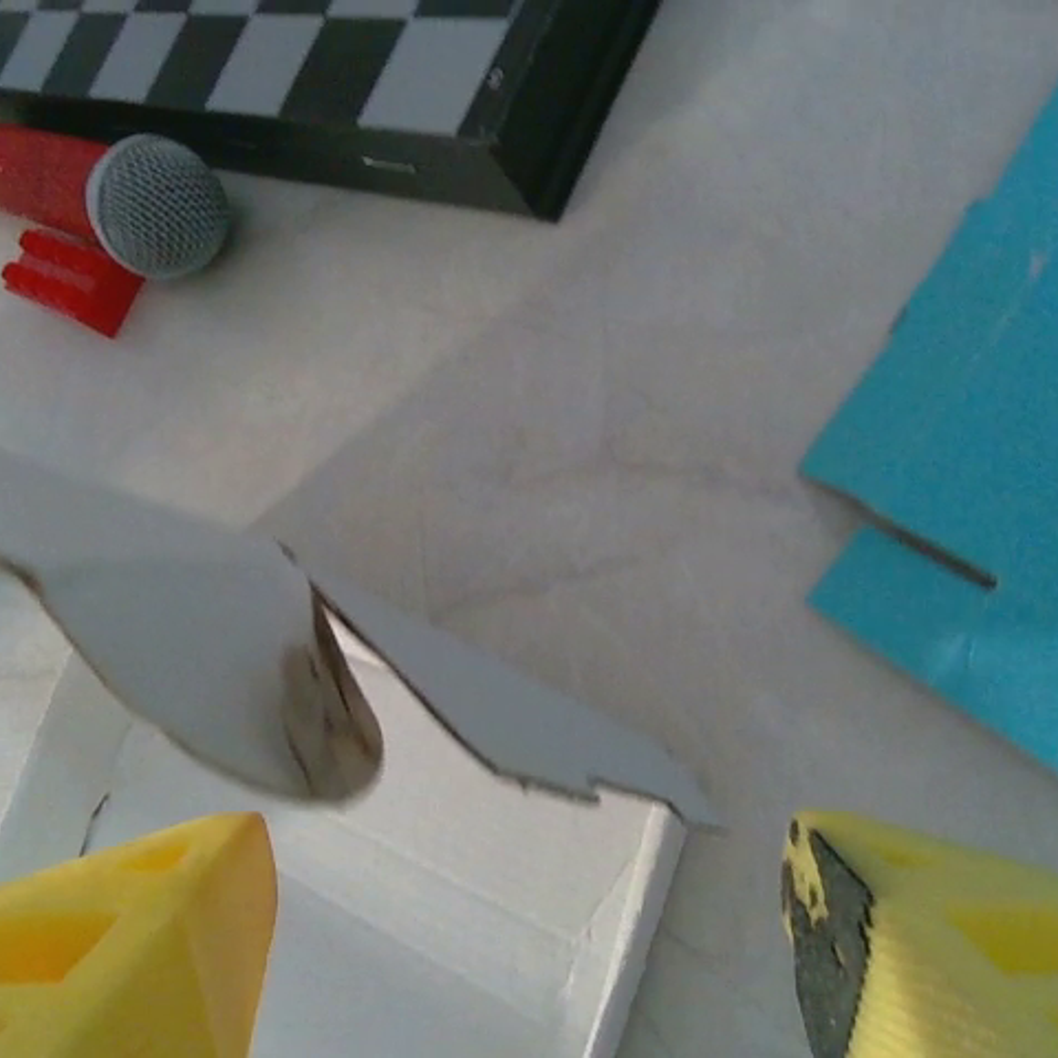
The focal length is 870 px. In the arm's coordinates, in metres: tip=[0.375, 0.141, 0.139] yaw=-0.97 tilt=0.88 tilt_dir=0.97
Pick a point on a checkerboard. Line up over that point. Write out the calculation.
Checkerboard: at (369, 65)
Where the gripper would land: (741, 851)
Gap right in the image ≈ -0.088 m
Gap up in the image ≈ 0.240 m
Image right, in the arm's axes = (cos(yaw), sin(yaw)) = (cos(-0.97), sin(-0.97)) = (0.565, -0.825)
Image up, in the arm's axes = (-sin(yaw), cos(yaw)) = (0.825, 0.565)
Move = gap right × image right + gap up × image up = -0.088 × (0.565, -0.825) + 0.240 × (0.825, 0.565) = (0.148, 0.208) m
Target = tip + move = (0.375, 0.141) + (0.148, 0.208) = (0.523, 0.349) m
Distance to move = √(0.148² + 0.208²) = 0.255 m
Lined up before moving (within 0.02 m)? 0.255 ≥ 0.02, so no
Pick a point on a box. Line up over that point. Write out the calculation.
Box: at (446, 100)
Where the gripper would land: (741, 851)
Gap right in the image ≈ -0.059 m
Gap up in the image ≈ 0.211 m
Image right, in the arm's axes = (cos(yaw), sin(yaw)) = (cos(-0.97), sin(-0.97)) = (0.565, -0.825)
Image up, in the arm's axes = (-sin(yaw), cos(yaw)) = (0.825, 0.565)
Move = gap right × image right + gap up × image up = -0.059 × (0.565, -0.825) + 0.211 × (0.825, 0.565) = (0.141, 0.168) m
Target = tip + move = (0.375, 0.141) + (0.141, 0.168) = (0.516, 0.309) m
Distance to move = √(0.141² + 0.168²) = 0.219 m
Lined up before moving (within 0.02 m)? 0.219 ≥ 0.02, so no
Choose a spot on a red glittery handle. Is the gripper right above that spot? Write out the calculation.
Red glittery handle: at (16, 170)
Where the gripper would land: (741, 851)
Gap right in the image ≈ -0.274 m
Gap up in the image ≈ 0.275 m
Image right, in the arm's axes = (cos(yaw), sin(yaw)) = (cos(-0.97), sin(-0.97)) = (0.565, -0.825)
Image up, in the arm's axes = (-sin(yaw), cos(yaw)) = (0.825, 0.565)
Move = gap right × image right + gap up × image up = -0.274 × (0.565, -0.825) + 0.275 × (0.825, 0.565) = (0.072, 0.381) m
Target = tip + move = (0.375, 0.141) + (0.072, 0.381) = (0.447, 0.522) m
Distance to move = √(0.072² + 0.381²) = 0.388 m
Lined up (within 0.02 m)? 0.388 ≥ 0.02, so no
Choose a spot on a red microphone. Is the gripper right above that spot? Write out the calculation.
Red microphone: at (142, 197)
Where the gripper would land: (741, 851)
Gap right in the image ≈ -0.186 m
Gap up in the image ≈ 0.224 m
Image right, in the arm's axes = (cos(yaw), sin(yaw)) = (cos(-0.97), sin(-0.97)) = (0.565, -0.825)
Image up, in the arm's axes = (-sin(yaw), cos(yaw)) = (0.825, 0.565)
Move = gap right × image right + gap up × image up = -0.186 × (0.565, -0.825) + 0.224 × (0.825, 0.565) = (0.080, 0.280) m
Target = tip + move = (0.375, 0.141) + (0.080, 0.280) = (0.455, 0.421) m
Distance to move = √(0.080² + 0.280²) = 0.291 m
Lined up (within 0.02 m)? 0.291 ≥ 0.02, so no
